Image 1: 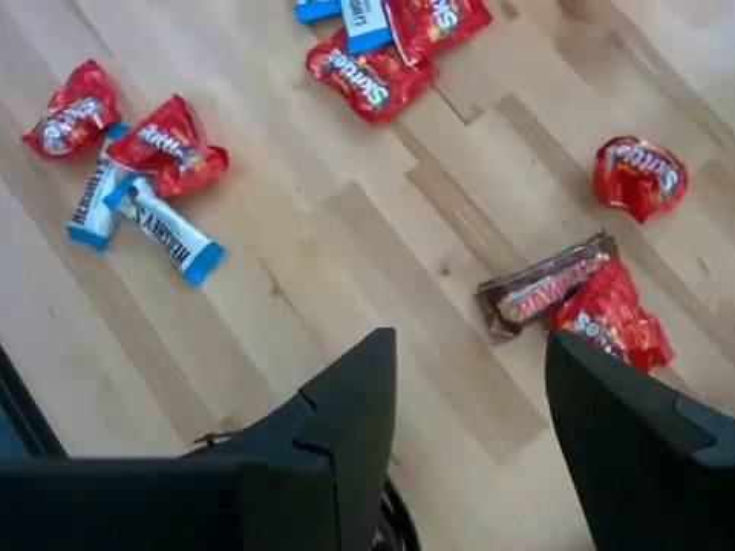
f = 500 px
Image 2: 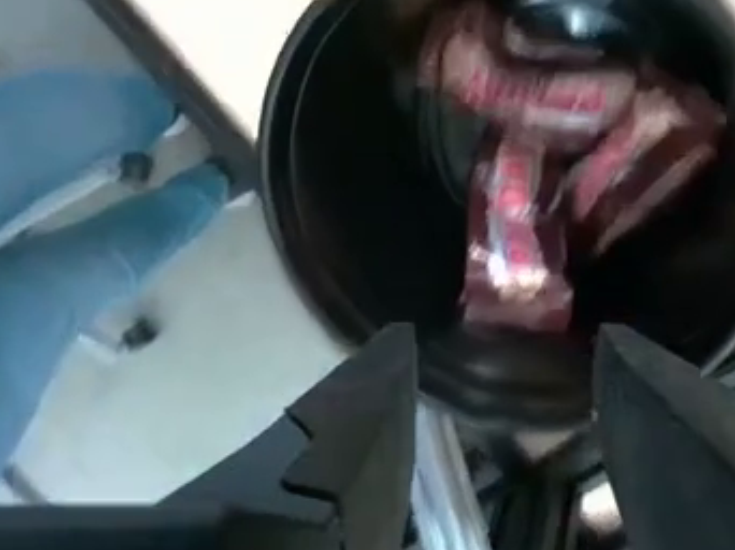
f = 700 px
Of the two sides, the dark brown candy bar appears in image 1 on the right.
